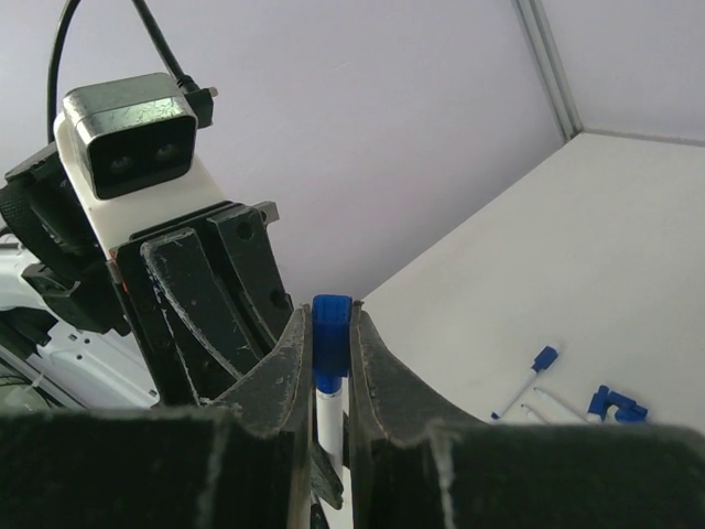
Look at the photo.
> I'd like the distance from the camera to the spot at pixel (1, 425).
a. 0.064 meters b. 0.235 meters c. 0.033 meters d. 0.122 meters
c
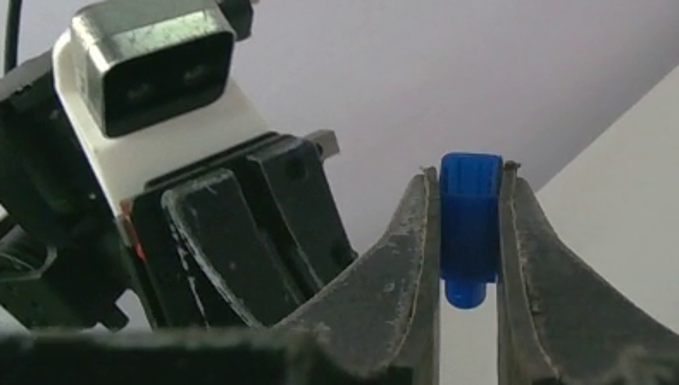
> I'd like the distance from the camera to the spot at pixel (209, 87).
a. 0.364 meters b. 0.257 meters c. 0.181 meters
b
